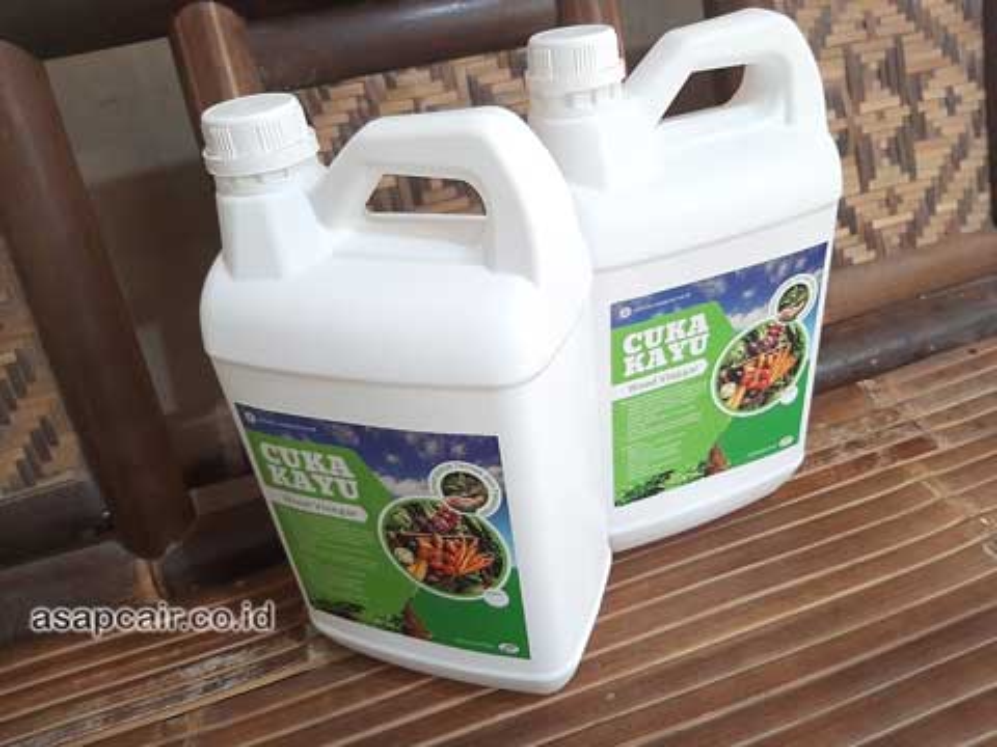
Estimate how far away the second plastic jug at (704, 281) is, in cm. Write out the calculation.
Endpoints: (601, 23), (698, 526)
Real span ~ 34.7 cm
Apparent span = sqrt((698 - 601)**2 + (526 - 23)**2) = 512 px
Focal length ~ 780 px
Depth = focal length * real span / apparent span = 780 * 34.7 / 512 = 52.9 cm
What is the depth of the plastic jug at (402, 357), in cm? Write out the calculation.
Endpoints: (409, 113), (409, 669)
Real span ~ 31.2 cm
Apparent span = 669 - 113 = 556 px
Depth = focal length * real span / apparent span = 780 * 31.2 / 556 = 43.8 cm
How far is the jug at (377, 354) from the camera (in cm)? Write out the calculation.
Endpoints: (403, 114), (437, 676)
Real span ~ 31.6 cm
Apparent span = sqrt((437 - 403)**2 + (676 - 114)**2) = 563 px
Depth = focal length * real span / apparent span = 780 * 31.6 / 563 = 43.8 cm
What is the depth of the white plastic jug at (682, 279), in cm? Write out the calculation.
Endpoints: (599, 24), (696, 527)
Real span ~ 34.7 cm
Apparent span = sqrt((696 - 599)**2 + (527 - 24)**2) = 512 px
Depth = focal length * real span / apparent span = 780 * 34.7 / 512 = 52.9 cm
